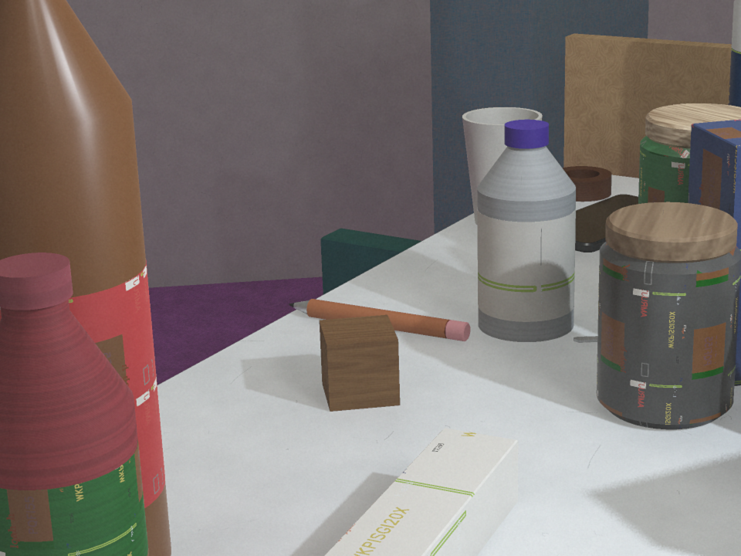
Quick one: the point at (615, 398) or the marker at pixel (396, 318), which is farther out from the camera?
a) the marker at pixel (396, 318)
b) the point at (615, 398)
a
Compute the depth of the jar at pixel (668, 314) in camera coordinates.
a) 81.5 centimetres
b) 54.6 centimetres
a
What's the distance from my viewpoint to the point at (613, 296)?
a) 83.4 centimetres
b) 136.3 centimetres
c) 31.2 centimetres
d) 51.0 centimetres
a
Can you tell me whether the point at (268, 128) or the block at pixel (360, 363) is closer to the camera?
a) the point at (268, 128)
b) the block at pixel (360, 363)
b
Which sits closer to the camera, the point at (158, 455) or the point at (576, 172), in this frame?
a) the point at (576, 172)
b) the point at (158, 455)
b
